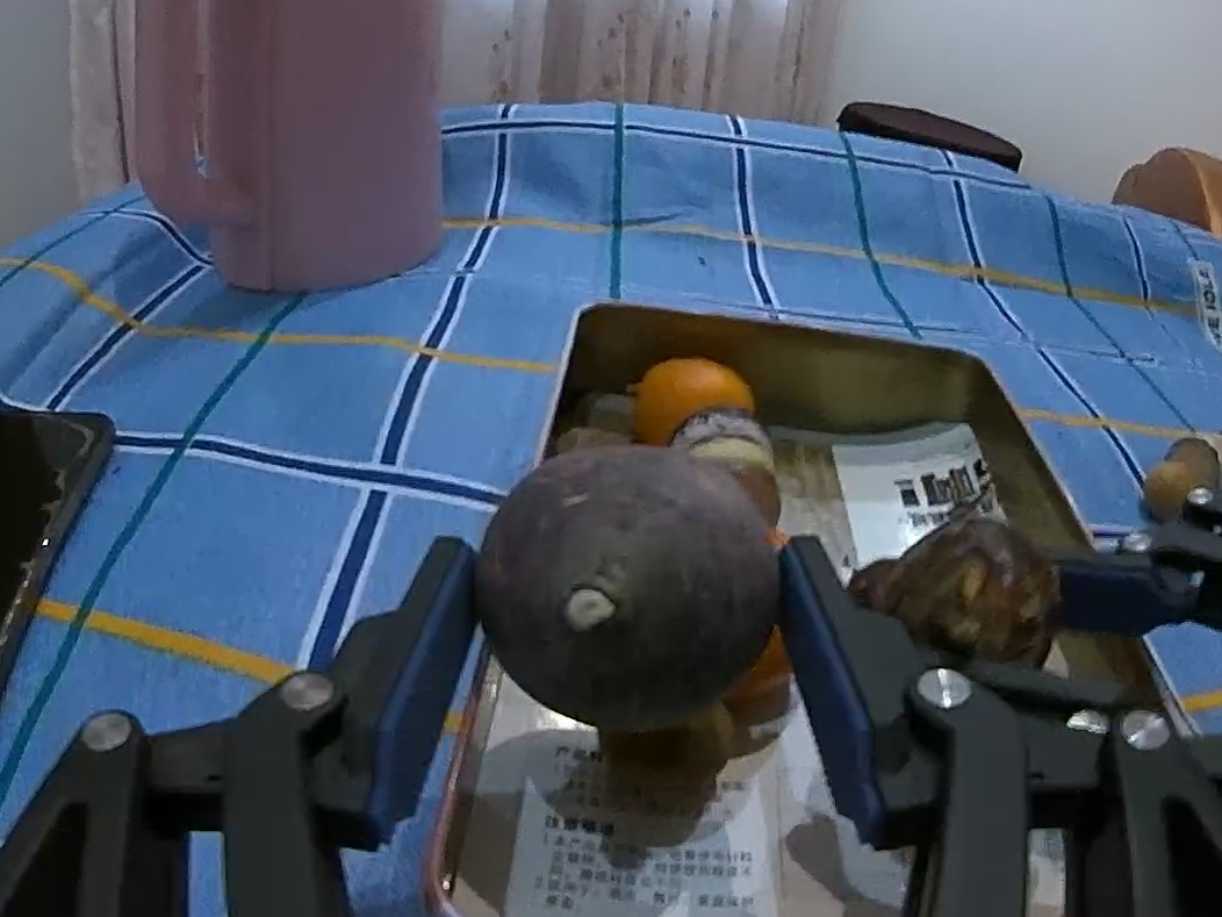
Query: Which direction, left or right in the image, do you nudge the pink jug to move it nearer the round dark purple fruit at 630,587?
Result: right
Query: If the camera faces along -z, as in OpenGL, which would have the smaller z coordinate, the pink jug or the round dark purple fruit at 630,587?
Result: the pink jug
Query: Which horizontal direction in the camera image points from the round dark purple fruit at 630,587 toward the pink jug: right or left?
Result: left
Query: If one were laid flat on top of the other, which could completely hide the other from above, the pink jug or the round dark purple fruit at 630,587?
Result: the pink jug
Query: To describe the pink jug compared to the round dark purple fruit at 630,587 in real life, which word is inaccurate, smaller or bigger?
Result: smaller
